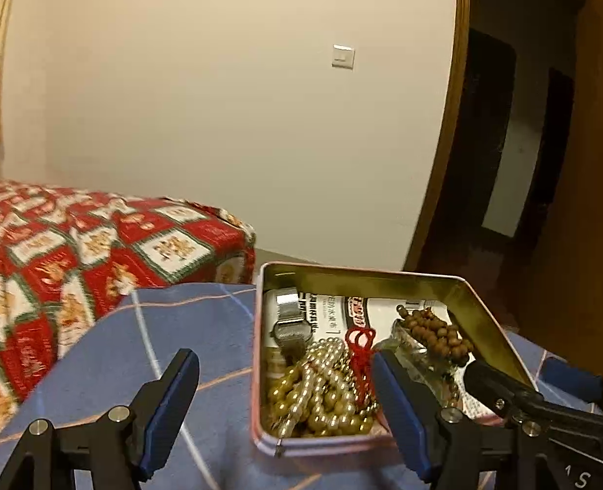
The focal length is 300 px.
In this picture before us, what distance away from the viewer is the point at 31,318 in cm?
18.1

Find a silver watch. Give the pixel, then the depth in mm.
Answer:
(290,323), 194 mm

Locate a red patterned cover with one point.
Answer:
[11,270]

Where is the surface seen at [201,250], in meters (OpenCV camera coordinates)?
(-0.127, 0.006, 0.368)

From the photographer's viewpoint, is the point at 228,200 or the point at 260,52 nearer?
the point at 260,52

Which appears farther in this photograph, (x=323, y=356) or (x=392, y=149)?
(x=392, y=149)

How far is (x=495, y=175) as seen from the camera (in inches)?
97.31

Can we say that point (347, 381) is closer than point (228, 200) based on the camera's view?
Yes

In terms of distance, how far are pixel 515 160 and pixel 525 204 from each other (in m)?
0.47

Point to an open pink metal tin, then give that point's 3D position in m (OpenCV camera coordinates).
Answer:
[329, 448], at (0.014, 0.093, 0.115)

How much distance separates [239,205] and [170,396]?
135.5 cm

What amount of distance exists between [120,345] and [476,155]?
305.2cm

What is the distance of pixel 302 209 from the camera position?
52.80 inches

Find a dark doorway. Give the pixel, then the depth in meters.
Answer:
[510,142], 2.303 meters

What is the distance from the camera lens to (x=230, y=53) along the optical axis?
3.657ft

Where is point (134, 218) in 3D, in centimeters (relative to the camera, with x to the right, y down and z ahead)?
(-24.9, -4.5, 40.3)

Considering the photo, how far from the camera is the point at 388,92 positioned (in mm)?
1071

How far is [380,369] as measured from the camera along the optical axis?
10.6 centimetres

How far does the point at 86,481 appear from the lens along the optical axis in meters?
0.09

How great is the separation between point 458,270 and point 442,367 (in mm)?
1998

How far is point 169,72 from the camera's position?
46.65 inches

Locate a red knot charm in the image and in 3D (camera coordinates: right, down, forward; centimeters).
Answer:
(359, 357), at (3.7, 6.8, 17.3)
